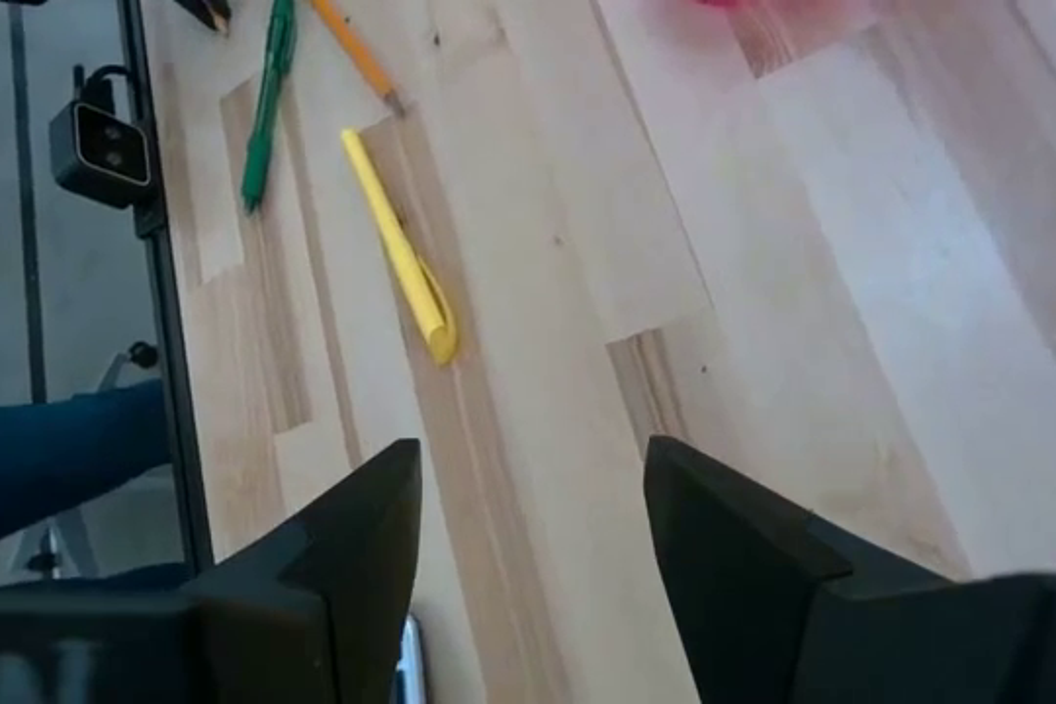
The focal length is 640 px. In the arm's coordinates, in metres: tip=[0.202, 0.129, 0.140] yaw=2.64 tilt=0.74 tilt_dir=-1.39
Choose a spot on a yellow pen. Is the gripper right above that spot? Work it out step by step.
Yellow pen: pixel (399, 247)
Where the gripper would land: (691, 469)
Offset right in the picture ≈ -0.124 m
Offset up in the picture ≈ 0.103 m
Picture right, in the arm's axes = (cos(yaw), sin(yaw)) = (cos(2.64), sin(2.64)) = (-0.877, 0.481)
Picture up, in the arm's axes = (-sin(yaw), cos(yaw)) = (-0.481, -0.877)
Move = offset right × picture right + offset up × picture up = -0.124 × (-0.877, 0.481) + 0.103 × (-0.481, -0.877) = (0.059, -0.150) m
New position = tip + move = (0.202, 0.129) + (0.059, -0.150) = (0.261, -0.021) m
Length of the move = √(0.059² + (-0.150)²) = 0.161 m
Lined up (within 0.02 m)? 0.161 ≥ 0.02, so no
